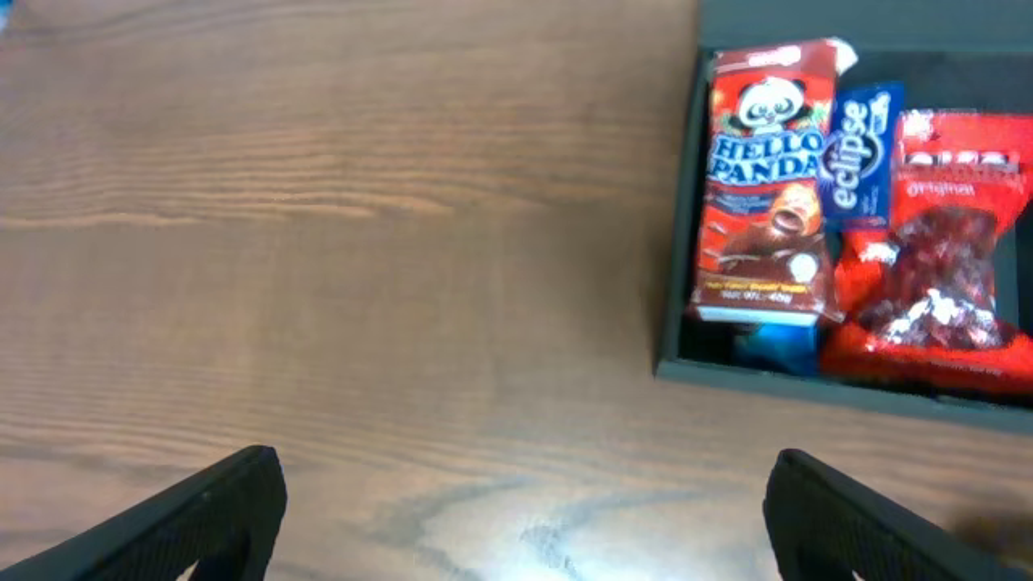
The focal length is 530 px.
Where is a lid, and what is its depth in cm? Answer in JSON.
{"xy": [883, 25], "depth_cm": 27.4}
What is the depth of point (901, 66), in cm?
27.8
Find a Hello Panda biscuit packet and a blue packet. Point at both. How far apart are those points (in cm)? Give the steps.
Hello Panda biscuit packet: pixel (762, 252), depth ≈ 25.2 cm
Blue packet: pixel (865, 110), depth ≈ 29.1 cm
Difference across the image ≈ 11.3 cm
Depth difference = 29.1 - 25.2 = 3.9 cm
Straight-line distance = √(difference across the image² + depth difference²) = √(11.3² + 3.9²) = 12.0 cm
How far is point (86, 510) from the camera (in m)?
0.37
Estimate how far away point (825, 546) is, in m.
0.08
